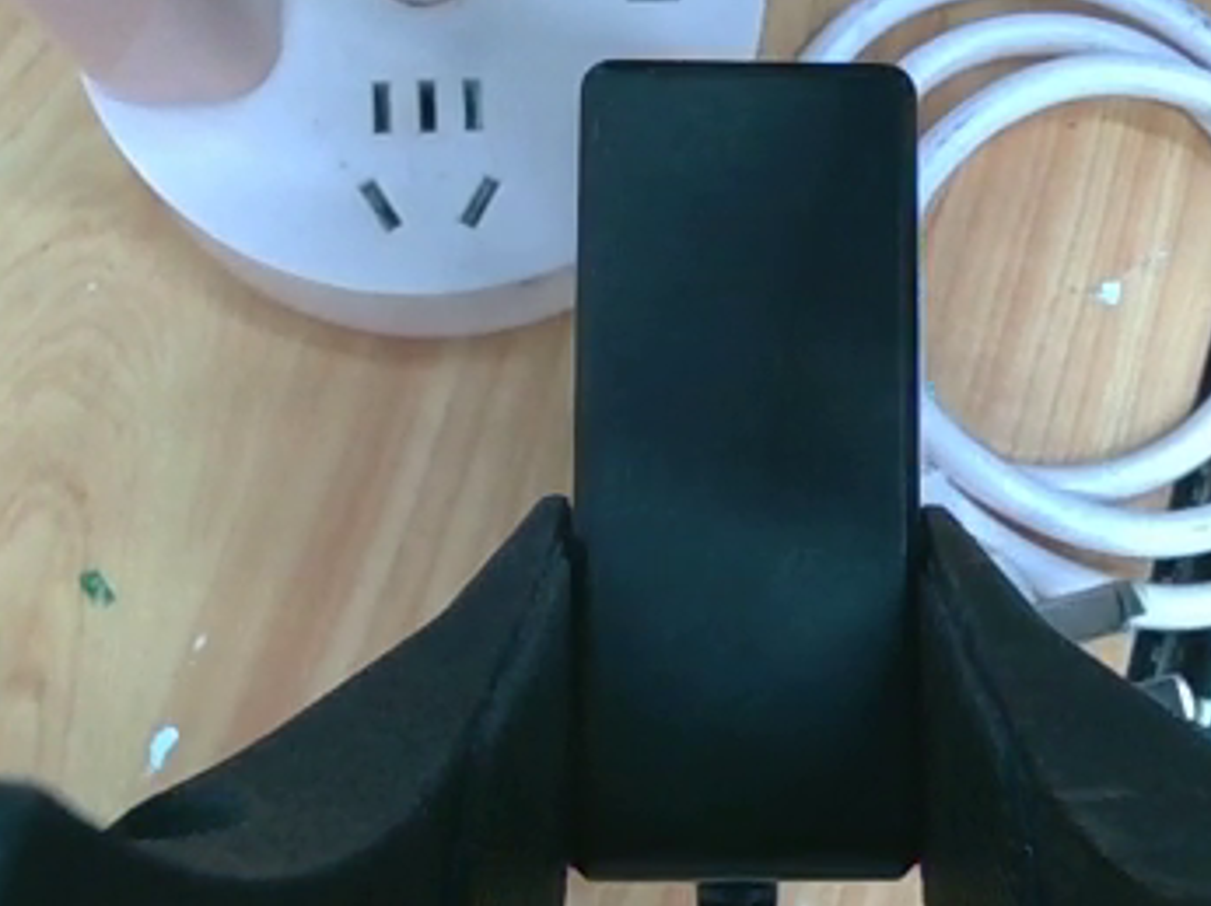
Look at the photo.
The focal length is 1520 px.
If a robot that mixes up left and right were told to grab the one on the right in this view, which of the round pink socket or the black plug would it grab?
A. the black plug
B. the round pink socket
B
If things can only be pushed rightward in the camera's view, which of the black plug or the round pink socket should be pushed to widen the gap between them?
A. the round pink socket
B. the black plug
B
If the camera's near clipping plane were pushed steadily outward, which of the black plug or the round pink socket would get clipped first?
A. the black plug
B. the round pink socket
A
Suppose a sound pulse were emitted from the camera. Which would it hit later, the black plug or the round pink socket?
A. the black plug
B. the round pink socket
B
In top-left-origin pixel coordinates, is the y of the round pink socket minus the y of the black plug negative or positive?
A. positive
B. negative
B
